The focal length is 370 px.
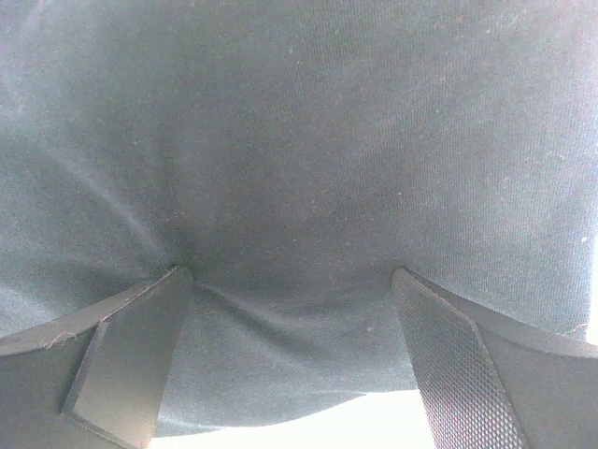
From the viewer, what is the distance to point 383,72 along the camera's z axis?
9.9cm

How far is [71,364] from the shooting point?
0.236 feet

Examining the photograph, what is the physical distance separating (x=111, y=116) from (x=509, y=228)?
0.433 feet

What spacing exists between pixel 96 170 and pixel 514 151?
12.7 centimetres

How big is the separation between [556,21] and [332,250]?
0.293 ft

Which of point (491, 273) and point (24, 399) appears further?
point (491, 273)

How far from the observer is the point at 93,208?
115 mm

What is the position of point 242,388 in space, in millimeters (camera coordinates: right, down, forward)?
(-23, 75, 171)

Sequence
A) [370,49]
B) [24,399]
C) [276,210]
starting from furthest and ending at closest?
[276,210], [370,49], [24,399]

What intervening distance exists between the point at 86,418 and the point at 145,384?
0.028 m

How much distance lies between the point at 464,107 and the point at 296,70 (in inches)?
1.95

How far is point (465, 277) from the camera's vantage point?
0.139 meters

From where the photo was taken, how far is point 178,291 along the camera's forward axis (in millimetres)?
127

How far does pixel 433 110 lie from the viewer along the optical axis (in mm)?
105

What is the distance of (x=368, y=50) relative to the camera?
9.6 centimetres

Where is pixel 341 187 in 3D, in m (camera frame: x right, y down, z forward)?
(0.015, -0.013, 0.114)

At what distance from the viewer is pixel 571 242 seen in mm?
132

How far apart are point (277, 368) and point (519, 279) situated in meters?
0.108

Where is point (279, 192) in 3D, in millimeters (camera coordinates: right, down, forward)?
(-4, -11, 115)

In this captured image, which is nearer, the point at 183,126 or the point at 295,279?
the point at 183,126

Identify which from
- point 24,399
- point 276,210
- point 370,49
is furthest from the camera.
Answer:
point 276,210

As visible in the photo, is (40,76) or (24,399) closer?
(24,399)

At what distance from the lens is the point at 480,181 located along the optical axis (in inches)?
4.57
